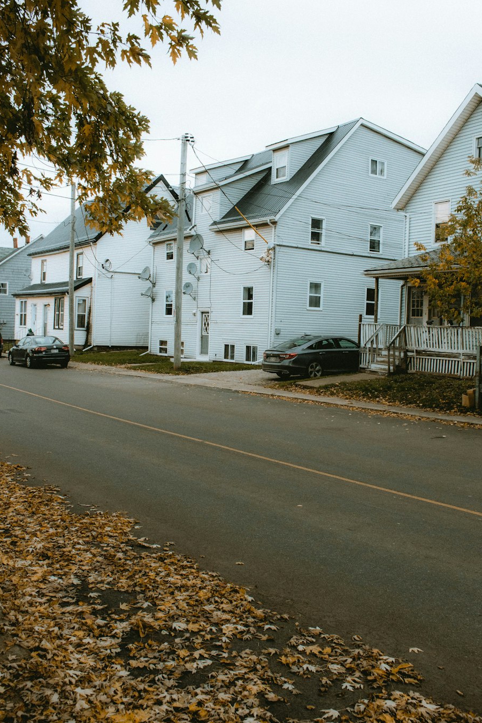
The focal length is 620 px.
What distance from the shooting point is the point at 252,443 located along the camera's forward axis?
11.2 meters

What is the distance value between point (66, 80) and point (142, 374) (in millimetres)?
19838

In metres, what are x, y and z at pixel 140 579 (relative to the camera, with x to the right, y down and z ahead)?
(-0.80, 1.74, 4.97)

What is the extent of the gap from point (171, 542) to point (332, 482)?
316 cm

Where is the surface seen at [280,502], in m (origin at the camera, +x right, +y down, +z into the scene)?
(0.47, 1.68, 7.45)

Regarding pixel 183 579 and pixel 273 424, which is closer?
pixel 183 579

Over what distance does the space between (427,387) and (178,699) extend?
57.9 feet

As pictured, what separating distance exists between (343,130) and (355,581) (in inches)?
1194

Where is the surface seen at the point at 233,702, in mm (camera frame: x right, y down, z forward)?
(-39, 1801, 3286)

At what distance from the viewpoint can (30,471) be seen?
8773 millimetres

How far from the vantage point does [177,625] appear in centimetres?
420

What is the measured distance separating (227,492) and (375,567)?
107 inches

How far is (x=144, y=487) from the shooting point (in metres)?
7.99

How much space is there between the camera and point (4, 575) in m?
4.87

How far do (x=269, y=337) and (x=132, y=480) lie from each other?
857 inches

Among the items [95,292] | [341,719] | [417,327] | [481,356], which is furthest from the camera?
[95,292]

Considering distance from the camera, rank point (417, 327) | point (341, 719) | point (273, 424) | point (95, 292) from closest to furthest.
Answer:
point (341, 719)
point (273, 424)
point (417, 327)
point (95, 292)

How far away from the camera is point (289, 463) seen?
31.6 ft

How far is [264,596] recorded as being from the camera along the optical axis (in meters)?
4.80

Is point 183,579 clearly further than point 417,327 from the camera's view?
No

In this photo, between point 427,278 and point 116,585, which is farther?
point 427,278

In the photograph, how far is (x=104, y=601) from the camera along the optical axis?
4592 millimetres

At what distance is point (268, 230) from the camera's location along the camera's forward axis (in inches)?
1178
